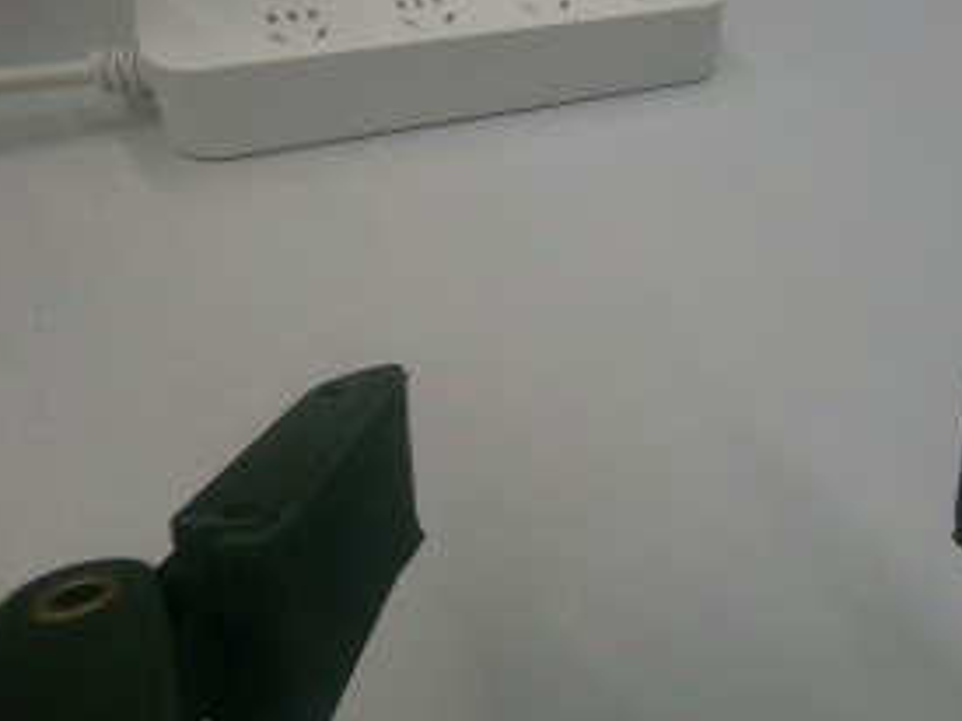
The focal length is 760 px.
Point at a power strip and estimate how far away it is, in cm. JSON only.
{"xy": [327, 54], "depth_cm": 23.6}
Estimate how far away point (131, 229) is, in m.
0.220
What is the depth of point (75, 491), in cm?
16.3
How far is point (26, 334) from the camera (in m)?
0.191
